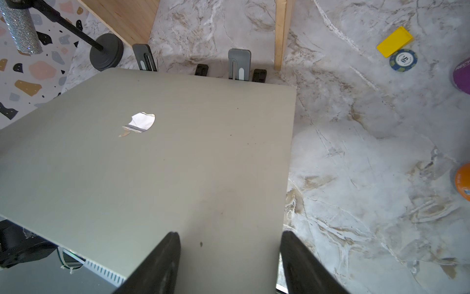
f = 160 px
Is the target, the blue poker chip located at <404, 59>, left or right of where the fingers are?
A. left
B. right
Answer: B
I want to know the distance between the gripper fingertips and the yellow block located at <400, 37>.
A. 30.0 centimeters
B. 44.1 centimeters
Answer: B
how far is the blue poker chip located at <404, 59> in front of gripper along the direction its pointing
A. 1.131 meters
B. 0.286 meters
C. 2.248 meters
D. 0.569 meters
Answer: B
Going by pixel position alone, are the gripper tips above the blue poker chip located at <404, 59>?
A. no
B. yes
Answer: A
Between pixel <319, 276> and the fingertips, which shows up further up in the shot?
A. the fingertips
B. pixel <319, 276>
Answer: A
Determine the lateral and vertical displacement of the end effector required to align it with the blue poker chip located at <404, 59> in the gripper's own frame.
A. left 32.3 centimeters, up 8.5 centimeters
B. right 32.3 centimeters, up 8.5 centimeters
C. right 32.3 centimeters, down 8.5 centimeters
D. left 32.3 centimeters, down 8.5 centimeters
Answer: B
